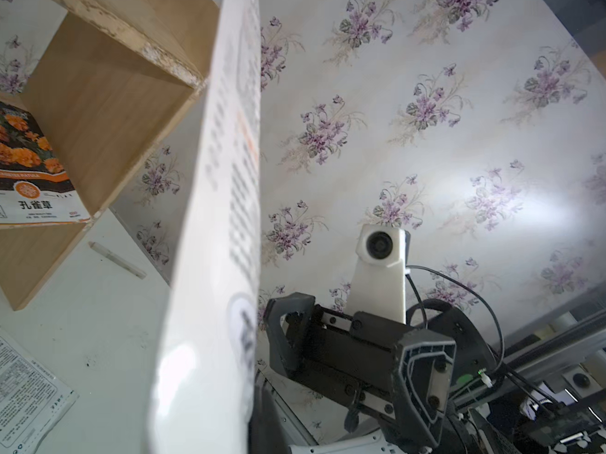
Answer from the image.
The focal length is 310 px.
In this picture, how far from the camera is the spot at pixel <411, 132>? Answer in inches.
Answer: The depth is 28.5 inches.
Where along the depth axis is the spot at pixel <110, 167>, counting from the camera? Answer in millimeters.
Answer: I'd say 345 millimeters.
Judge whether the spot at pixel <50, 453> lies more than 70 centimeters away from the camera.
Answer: No
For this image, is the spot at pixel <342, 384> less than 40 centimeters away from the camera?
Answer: Yes
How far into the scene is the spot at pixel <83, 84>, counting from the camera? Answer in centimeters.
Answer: The camera is 34.8 centimeters from the spot at pixel <83, 84>.
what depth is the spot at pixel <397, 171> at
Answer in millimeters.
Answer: Looks like 741 millimeters.
